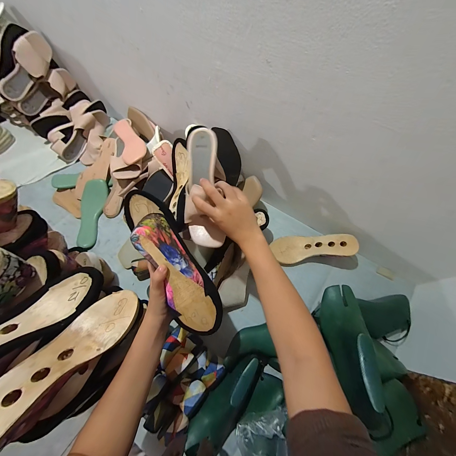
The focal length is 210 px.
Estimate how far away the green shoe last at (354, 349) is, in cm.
40.7
